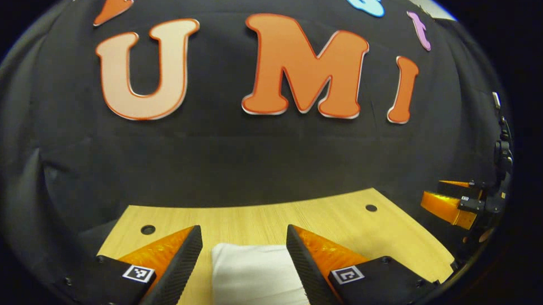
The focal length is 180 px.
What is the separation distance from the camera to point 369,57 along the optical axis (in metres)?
0.42

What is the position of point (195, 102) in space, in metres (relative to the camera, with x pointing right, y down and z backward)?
(-0.191, -0.148, -0.416)

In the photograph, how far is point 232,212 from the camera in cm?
61.2

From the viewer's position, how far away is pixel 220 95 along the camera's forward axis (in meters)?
0.42

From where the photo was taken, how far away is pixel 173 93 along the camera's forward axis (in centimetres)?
39.0

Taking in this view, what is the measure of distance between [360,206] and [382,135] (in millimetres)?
330

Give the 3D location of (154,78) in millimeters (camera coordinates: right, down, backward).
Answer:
(-301, -227, -362)

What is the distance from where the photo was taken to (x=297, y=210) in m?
0.64

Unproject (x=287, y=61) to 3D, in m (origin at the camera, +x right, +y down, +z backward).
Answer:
(0.049, -0.257, -0.397)

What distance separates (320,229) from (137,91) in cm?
74.0

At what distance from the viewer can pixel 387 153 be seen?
621mm

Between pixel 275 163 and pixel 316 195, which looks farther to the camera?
pixel 316 195

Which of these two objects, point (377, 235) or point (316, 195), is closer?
point (377, 235)

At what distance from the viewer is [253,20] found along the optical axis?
0.33 meters

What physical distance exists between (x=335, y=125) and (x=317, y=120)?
0.07 meters

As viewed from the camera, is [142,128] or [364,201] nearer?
[142,128]

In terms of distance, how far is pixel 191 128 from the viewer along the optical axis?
0.45 m

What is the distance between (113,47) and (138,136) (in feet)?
1.14

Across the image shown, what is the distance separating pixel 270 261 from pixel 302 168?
337 mm

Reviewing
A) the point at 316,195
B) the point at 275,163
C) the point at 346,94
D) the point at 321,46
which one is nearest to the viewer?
the point at 321,46

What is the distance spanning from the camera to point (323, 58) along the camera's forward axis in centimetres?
40.5

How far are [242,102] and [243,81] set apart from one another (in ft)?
0.20

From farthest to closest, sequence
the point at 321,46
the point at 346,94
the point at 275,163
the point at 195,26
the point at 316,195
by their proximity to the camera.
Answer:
1. the point at 316,195
2. the point at 275,163
3. the point at 346,94
4. the point at 321,46
5. the point at 195,26
